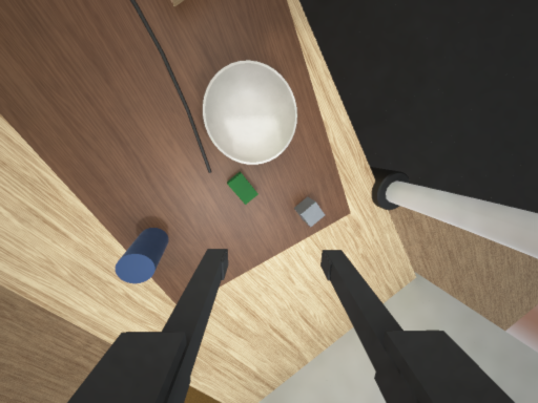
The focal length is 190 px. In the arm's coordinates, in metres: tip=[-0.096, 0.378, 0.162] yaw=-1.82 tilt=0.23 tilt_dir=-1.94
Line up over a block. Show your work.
Block: at (242, 188)
Where the gripper would land: (241, 190)
Error right in the image ≈ 0.002 m
Error up in the image ≈ 0.005 m
Image right, in the arm's axes = (cos(yaw), sin(yaw)) = (cos(-1.82), sin(-1.82)) = (-0.247, -0.969)
Image up, in the arm's axes = (-sin(yaw), cos(yaw)) = (0.969, -0.247)
Move = error right × image right + error up × image up = 0.002 × (-0.247, -0.969) + 0.005 × (0.969, -0.247) = (0.004, -0.003) m
Goal = tip + move = (-0.096, 0.378) + (0.004, -0.003) = (-0.092, 0.375) m
Distance to move = √(0.004² + (-0.003)²) = 0.005 m
Already lined up (within 0.02 m)? 0.005 < 0.02, so yes
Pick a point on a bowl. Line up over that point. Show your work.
Bowl: at (249, 112)
Where the gripper would land: (241, 190)
Error right in the image ≈ 0.019 m
Error up in the image ≈ 0.130 m
Image right, in the arm's axes = (cos(yaw), sin(yaw)) = (cos(-1.82), sin(-1.82)) = (-0.247, -0.969)
Image up, in the arm's axes = (-sin(yaw), cos(yaw)) = (0.969, -0.247)
Move = error right × image right + error up × image up = 0.019 × (-0.247, -0.969) + 0.130 × (0.969, -0.247) = (0.121, -0.051) m
Goal = tip + move = (-0.096, 0.378) + (0.121, -0.051) = (0.025, 0.327) m
Distance to move = √(0.121² + (-0.051)²) = 0.131 m
Already lined up (within 0.02 m)? 0.131 ≥ 0.02, so no
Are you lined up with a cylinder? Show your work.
Cylinder: at (142, 256)
Where the gripper would land: (241, 190)
Error right in the image ≈ -0.144 m
Error up in the image ≈ -0.072 m
Image right, in the arm's axes = (cos(yaw), sin(yaw)) = (cos(-1.82), sin(-1.82)) = (-0.247, -0.969)
Image up, in the arm's axes = (-sin(yaw), cos(yaw)) = (0.969, -0.247)
Move = error right × image right + error up × image up = -0.144 × (-0.247, -0.969) + (-0.072) × (0.969, -0.247) = (-0.034, 0.157) m
Goal = tip + move = (-0.096, 0.378) + (-0.034, 0.157) = (-0.130, 0.535) m
Distance to move = √((-0.034)² + 0.157²) = 0.161 m
Lined up (within 0.02 m)? 0.161 ≥ 0.02, so no
